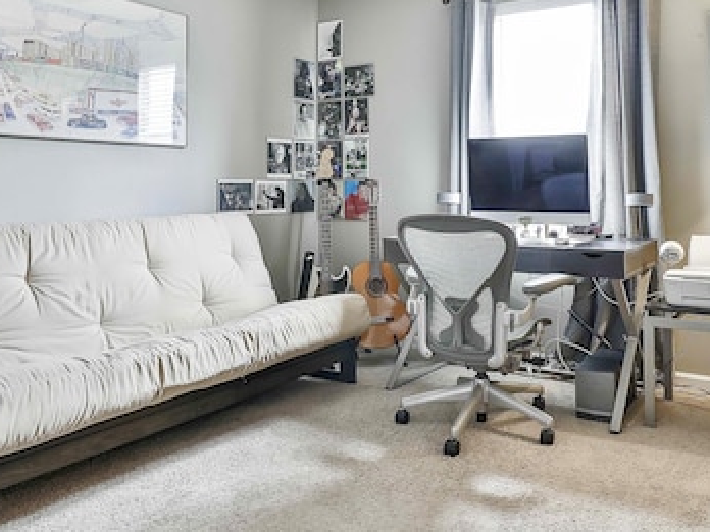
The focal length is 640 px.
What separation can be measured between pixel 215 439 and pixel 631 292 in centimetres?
200

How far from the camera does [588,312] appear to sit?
328 cm

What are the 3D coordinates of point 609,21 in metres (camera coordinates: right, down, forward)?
(1.31, -1.26, 3.02)

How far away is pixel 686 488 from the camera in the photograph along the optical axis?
81.0 inches

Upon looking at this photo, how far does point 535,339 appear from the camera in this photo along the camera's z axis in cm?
269

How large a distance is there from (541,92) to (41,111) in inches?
97.5

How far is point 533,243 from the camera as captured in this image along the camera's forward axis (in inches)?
109

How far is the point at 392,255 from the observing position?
3253 mm

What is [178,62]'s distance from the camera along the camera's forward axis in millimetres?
3543

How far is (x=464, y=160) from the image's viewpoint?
11.8 ft

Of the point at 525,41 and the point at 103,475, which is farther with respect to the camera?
the point at 525,41

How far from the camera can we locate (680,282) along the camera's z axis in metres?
2.54

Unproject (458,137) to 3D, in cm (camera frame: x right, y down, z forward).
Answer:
(61, -75, 360)

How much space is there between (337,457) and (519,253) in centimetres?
111

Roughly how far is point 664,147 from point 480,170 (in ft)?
3.19

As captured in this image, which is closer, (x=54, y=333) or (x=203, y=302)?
(x=54, y=333)

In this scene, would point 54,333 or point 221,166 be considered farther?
point 221,166

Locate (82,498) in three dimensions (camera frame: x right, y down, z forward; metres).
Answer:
(-0.85, 0.73, 2.31)

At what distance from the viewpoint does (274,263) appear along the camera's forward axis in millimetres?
4197

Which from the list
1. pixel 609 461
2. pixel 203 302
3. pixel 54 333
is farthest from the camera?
pixel 203 302

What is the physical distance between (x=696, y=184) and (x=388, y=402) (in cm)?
186

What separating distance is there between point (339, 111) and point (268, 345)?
78.7 inches

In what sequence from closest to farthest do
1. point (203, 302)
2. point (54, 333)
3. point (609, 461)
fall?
point (609, 461), point (54, 333), point (203, 302)
